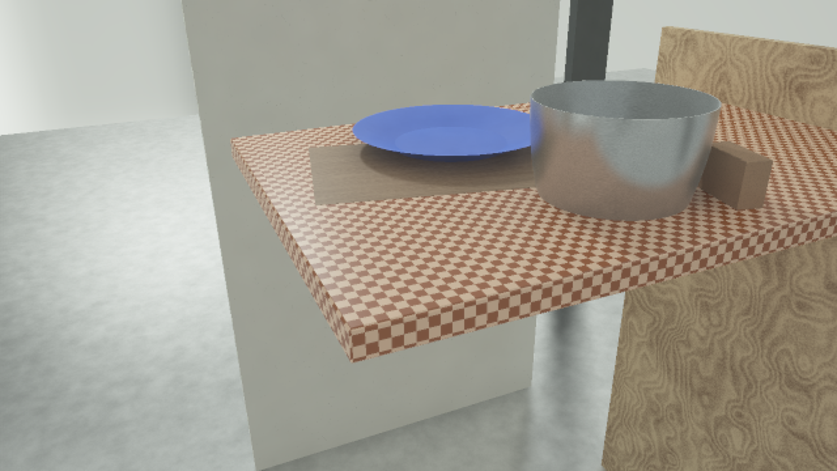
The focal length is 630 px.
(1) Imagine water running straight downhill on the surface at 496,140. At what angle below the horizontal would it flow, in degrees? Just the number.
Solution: 1
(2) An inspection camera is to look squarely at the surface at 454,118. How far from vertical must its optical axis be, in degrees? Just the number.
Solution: 21
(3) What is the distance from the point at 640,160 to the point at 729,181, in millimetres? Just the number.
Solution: 129
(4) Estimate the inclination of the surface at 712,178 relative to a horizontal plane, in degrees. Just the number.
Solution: 90
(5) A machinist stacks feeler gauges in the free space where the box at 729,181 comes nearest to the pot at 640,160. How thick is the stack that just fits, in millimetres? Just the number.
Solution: 10
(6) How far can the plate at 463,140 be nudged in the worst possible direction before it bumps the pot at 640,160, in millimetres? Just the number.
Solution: 35
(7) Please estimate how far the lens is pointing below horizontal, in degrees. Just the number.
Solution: 24
